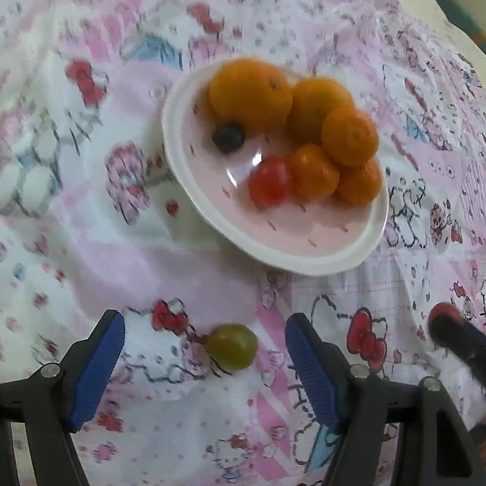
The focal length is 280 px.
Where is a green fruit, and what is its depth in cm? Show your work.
Pixel: (230, 344)
Endpoints: (215, 361), (252, 331)
Size in the image = √((252 − 215)² + (361 − 331)²) = 48 px
Real size ≈ 2.8 cm
Distance from the camera = focal length × real size ÷ size in the image = 280 × 2.8 ÷ 48 = 16.3 cm
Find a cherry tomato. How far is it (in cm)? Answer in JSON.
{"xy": [270, 179], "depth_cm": 17.4}
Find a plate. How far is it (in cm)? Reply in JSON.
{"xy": [314, 237], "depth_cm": 19.2}
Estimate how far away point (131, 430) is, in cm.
13.4
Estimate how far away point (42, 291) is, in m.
0.138
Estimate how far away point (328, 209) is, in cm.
20.5
